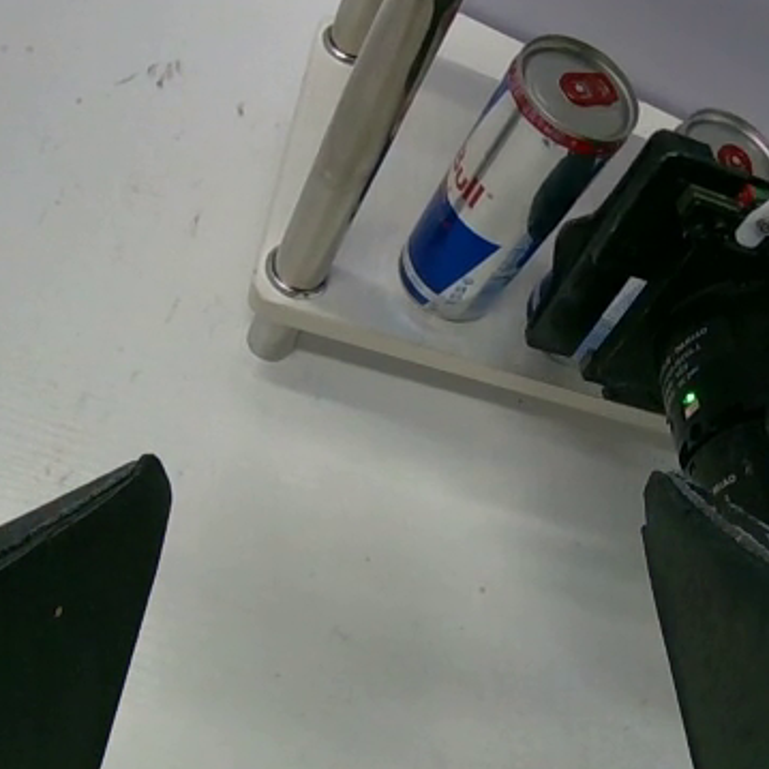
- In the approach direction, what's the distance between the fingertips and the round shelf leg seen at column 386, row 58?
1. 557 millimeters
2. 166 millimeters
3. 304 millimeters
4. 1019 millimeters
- 2
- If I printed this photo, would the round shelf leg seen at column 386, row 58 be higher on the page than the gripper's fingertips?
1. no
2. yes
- 2
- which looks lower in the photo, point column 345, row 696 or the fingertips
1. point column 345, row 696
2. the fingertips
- 1
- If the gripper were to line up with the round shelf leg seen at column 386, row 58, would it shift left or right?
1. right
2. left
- 2
